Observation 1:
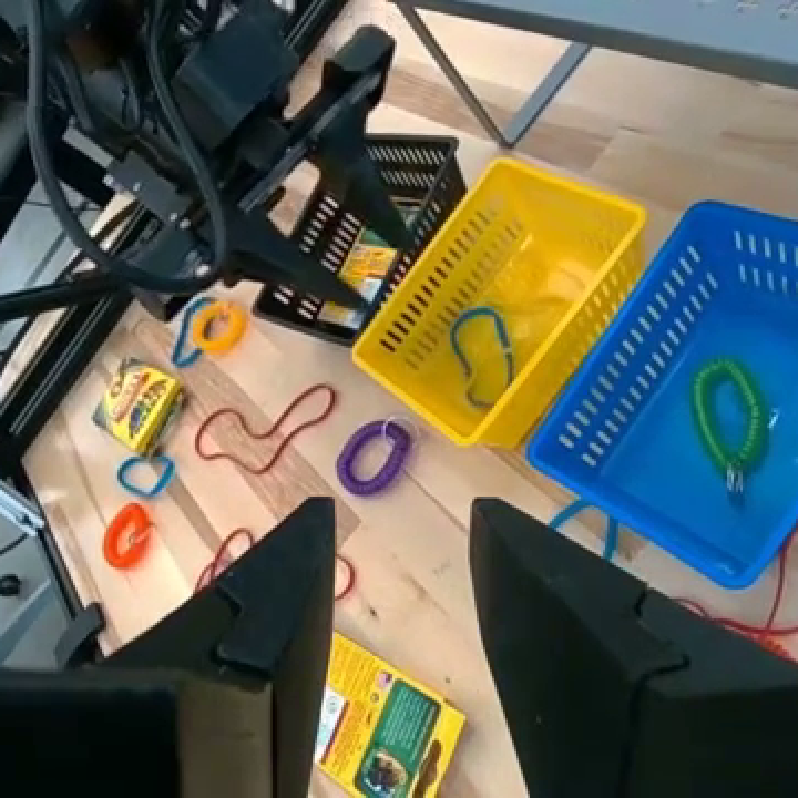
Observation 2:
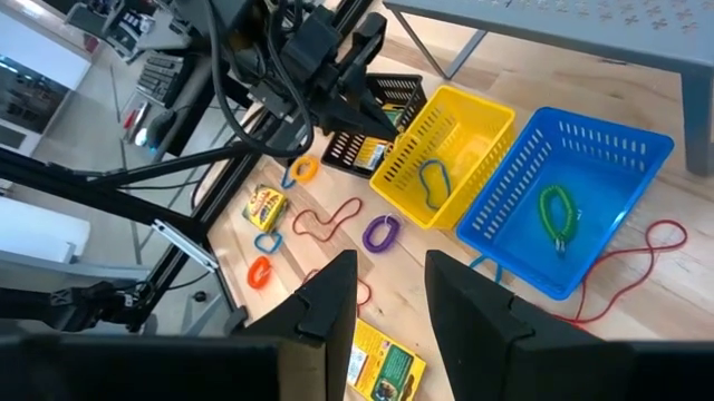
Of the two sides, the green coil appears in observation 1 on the right.
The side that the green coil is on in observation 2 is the right.
